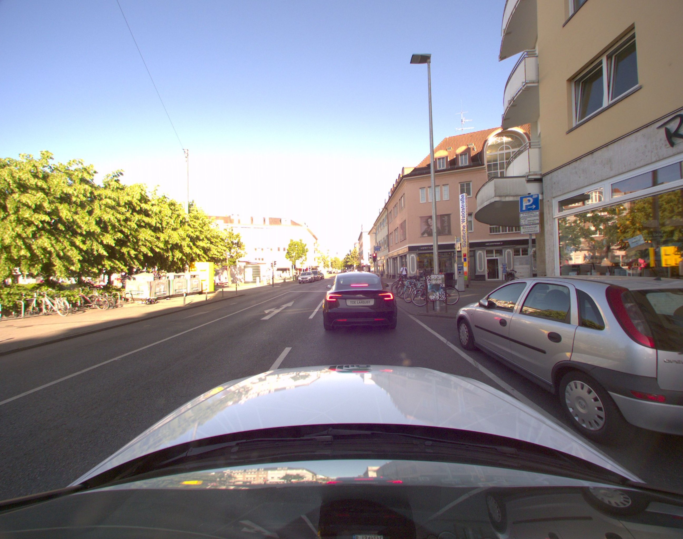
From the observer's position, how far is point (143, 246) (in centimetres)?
1489

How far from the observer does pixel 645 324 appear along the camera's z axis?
2106 mm

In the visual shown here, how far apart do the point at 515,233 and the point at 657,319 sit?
25.6 m

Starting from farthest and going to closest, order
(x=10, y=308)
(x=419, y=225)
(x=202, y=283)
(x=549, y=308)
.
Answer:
(x=419, y=225), (x=202, y=283), (x=10, y=308), (x=549, y=308)

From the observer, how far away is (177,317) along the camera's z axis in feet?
32.1

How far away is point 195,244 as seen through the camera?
19.5 meters

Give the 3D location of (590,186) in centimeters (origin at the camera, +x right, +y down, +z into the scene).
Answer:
(665, -217, 695)

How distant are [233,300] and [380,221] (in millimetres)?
37559

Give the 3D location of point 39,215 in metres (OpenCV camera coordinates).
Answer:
(-11.85, -2.01, 9.86)

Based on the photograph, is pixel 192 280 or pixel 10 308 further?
pixel 192 280

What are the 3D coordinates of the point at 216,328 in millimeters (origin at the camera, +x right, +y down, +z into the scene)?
(-3631, 1667, 7165)

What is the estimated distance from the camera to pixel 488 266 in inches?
1132

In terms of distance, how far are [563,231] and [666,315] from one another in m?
7.64

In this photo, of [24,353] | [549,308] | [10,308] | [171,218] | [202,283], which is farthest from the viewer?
[202,283]

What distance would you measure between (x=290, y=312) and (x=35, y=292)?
10335 millimetres

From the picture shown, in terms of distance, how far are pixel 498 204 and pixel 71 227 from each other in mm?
18319

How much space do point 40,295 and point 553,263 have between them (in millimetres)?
19345

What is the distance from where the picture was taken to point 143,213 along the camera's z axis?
14.9m

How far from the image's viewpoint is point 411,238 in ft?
89.3

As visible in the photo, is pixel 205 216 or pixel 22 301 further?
pixel 205 216

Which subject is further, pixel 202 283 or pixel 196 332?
pixel 202 283

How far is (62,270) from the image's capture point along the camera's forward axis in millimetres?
10869

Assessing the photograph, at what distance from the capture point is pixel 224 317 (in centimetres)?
896
